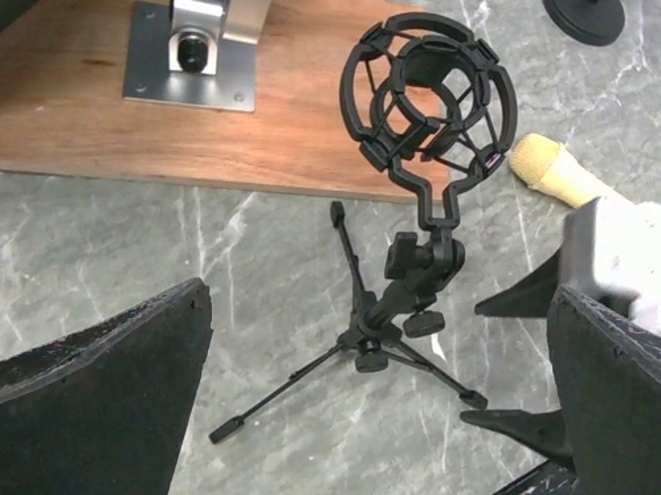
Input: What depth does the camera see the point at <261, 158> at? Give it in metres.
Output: 0.466
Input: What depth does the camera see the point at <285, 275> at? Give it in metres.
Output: 0.447
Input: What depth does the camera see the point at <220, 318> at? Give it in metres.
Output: 0.425
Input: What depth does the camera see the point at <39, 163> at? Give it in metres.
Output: 0.426
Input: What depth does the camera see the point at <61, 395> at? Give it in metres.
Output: 0.090
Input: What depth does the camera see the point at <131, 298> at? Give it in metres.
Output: 0.418
